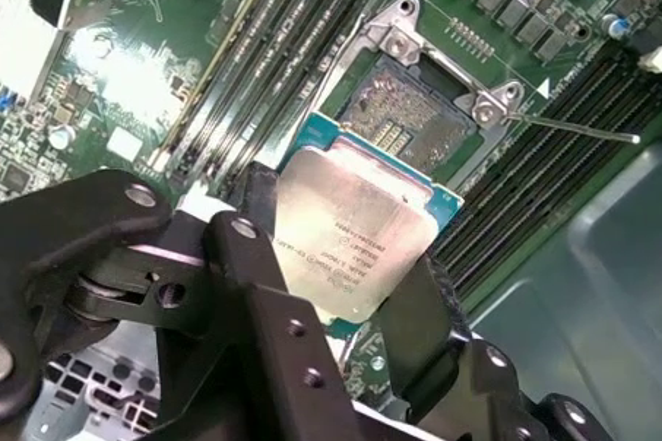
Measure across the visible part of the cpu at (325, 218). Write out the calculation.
True size ≈ 4.2 cm
Endpoints: (275, 188), (409, 269)
Size in the image = √((409 - 275)² + (269 - 188)²) = 157 px
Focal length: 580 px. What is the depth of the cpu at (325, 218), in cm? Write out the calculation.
Depth = focal length · true size / size in the image = 580 · 4.2 / 157 = 15.5 cm
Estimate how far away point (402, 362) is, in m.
0.144
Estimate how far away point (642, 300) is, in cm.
21.2
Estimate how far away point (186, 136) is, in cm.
25.3
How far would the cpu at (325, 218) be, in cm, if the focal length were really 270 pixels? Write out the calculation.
Depth = focal length · true size / size in the image = 270 · 4.2 / 157 = 7.2 cm
